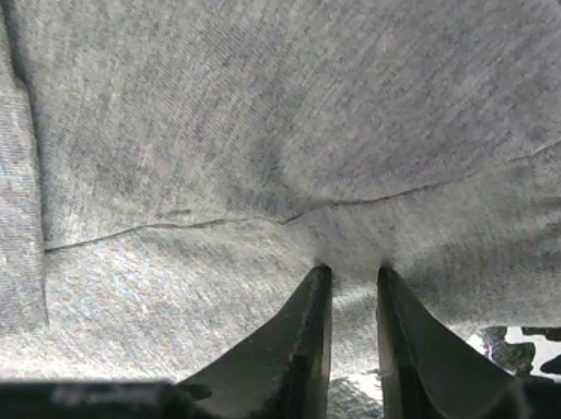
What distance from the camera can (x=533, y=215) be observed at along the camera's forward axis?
0.12 meters

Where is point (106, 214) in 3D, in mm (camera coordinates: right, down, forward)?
(-40, 1, 143)

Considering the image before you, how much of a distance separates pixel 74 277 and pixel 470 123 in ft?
0.35

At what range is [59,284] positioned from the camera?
160mm

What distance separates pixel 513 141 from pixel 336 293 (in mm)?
65

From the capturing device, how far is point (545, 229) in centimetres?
12.4

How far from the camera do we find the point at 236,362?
3.55 inches

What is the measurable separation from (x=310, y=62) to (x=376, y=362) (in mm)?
98

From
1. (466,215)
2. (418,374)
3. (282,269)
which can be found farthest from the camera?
(282,269)

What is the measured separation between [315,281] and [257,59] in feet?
0.17

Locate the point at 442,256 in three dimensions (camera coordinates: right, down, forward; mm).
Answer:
(40, 11, 141)

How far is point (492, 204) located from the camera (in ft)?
0.41

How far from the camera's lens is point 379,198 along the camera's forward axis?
13.0cm

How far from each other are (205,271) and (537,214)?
84 mm

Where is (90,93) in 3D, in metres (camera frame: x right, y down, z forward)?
(-0.037, -0.023, 0.122)

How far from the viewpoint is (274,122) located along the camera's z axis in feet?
0.40

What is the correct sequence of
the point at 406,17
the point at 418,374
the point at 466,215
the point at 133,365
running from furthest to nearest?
the point at 133,365 → the point at 466,215 → the point at 406,17 → the point at 418,374

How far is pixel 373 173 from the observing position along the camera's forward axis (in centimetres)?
12.4

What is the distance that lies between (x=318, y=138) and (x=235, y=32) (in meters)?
0.03

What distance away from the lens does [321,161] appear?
124mm

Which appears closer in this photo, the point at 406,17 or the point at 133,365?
the point at 406,17

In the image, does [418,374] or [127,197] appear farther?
[127,197]
